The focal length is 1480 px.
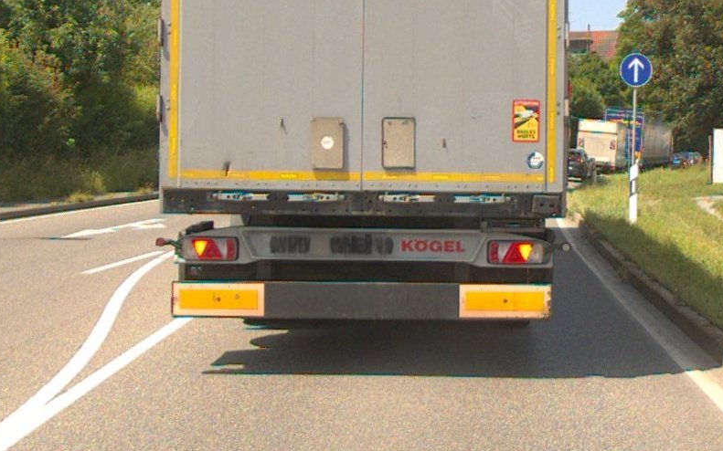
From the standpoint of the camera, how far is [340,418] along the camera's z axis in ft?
28.4

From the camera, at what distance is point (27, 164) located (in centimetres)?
3061

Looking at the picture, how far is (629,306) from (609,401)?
5034 millimetres

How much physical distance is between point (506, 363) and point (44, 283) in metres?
6.73

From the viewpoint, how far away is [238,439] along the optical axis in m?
7.41

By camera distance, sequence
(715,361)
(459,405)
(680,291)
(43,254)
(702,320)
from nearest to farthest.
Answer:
(459,405), (715,361), (702,320), (680,291), (43,254)

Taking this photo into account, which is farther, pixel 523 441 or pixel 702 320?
pixel 702 320

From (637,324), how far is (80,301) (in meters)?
4.94

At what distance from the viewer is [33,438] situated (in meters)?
7.58

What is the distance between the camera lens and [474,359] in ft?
32.6

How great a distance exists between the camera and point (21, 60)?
1181 inches

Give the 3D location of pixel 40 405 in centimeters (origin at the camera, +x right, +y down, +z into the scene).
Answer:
(-178, 95, 841)

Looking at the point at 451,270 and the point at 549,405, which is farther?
the point at 451,270

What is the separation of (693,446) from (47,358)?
4665 mm

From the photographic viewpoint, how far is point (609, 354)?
10.3 m

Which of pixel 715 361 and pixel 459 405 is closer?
pixel 459 405

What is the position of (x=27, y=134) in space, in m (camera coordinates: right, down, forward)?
(-6.74, -1.77, 30.35)

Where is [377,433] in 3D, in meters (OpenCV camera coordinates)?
(0.08, 1.01, 7.64)

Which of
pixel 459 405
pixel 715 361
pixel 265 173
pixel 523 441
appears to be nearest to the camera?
pixel 523 441

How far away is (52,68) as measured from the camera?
1324 inches

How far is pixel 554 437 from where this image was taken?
741 cm

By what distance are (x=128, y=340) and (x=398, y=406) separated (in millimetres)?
3357

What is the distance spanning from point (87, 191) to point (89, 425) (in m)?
25.2
